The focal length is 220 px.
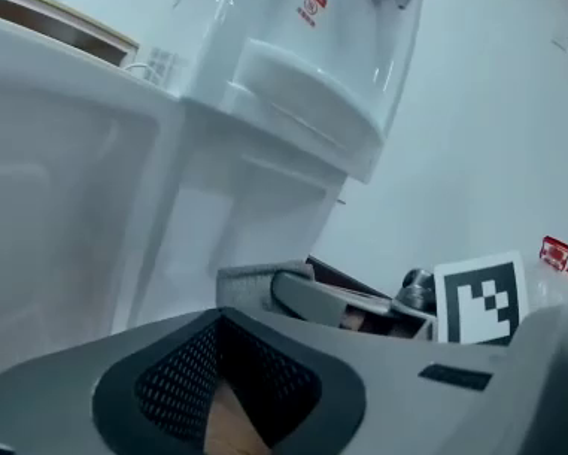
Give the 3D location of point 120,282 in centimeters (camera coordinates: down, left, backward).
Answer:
(5.1, 13.2, -15.4)

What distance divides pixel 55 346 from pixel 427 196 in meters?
0.966

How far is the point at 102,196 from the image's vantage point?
0.380ft

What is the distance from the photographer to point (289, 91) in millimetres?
146

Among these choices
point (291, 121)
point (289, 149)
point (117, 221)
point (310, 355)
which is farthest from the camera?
point (289, 149)

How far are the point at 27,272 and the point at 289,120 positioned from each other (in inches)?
8.88

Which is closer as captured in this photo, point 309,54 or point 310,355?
point 310,355

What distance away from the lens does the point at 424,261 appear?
2.654 ft

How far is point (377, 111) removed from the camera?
289mm

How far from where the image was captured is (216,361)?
0.099 metres

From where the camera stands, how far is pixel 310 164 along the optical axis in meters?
0.283

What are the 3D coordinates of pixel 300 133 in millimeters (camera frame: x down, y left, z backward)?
(-80, -16, -186)

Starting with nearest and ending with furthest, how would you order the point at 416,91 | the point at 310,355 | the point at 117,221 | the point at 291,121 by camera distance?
the point at 310,355
the point at 117,221
the point at 291,121
the point at 416,91

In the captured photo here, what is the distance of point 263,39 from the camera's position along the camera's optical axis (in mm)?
149

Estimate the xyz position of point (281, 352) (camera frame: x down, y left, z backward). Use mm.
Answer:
(43, 0, -75)

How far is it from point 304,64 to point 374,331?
0.614ft

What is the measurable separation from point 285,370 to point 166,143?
0.466ft

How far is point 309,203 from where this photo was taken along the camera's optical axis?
0.360m

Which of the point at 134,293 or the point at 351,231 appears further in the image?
the point at 351,231

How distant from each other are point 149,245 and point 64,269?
0.243 feet

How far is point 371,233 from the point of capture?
0.832 m

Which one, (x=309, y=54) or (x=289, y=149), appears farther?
(x=289, y=149)

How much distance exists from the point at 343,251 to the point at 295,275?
2.301 ft
